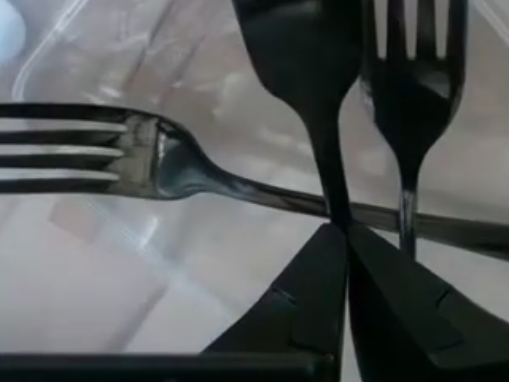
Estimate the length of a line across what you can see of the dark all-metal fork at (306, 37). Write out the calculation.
Actual size: about 2.4 cm
Edge pixels: (249, 54), (360, 23)
Size in pixels = sqrt((360 - 249)^2 + (54 - 23)^2) = 115 px
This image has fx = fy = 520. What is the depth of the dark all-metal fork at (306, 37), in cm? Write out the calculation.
Depth = focal length * actual size / size in pixels = 520 * 2.4 / 115 = 10.9 cm
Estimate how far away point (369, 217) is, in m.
0.139
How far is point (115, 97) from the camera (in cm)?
13.6
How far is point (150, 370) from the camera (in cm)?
3.4
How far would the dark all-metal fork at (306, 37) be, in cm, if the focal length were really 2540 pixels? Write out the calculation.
Depth = focal length * actual size / size in pixels = 2540 * 2.4 / 115 = 53.0 cm
